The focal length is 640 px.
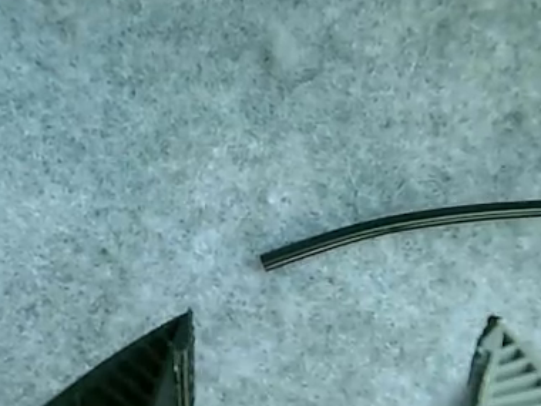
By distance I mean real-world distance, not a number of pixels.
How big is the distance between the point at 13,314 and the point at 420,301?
3.69 inches

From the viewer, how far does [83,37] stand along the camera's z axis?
132 millimetres

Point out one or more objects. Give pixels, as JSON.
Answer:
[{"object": "black cable", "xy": [269, 257]}]

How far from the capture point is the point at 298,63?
13.9 cm

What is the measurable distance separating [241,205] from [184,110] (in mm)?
24

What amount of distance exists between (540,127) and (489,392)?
0.239ft

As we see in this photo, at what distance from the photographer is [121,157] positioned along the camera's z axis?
0.14 m

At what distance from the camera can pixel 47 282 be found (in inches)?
5.49

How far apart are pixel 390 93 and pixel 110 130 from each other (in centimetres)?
6.1

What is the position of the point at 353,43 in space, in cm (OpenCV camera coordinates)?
(1.7, -3.4, 14.0)

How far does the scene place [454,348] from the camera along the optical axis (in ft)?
0.51

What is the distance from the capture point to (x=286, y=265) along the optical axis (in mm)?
147

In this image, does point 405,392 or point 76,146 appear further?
point 405,392

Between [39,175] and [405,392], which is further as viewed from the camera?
[405,392]

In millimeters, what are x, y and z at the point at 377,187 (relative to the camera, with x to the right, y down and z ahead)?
(24, -3, 147)

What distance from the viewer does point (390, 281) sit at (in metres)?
0.15

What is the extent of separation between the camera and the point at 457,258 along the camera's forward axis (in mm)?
153
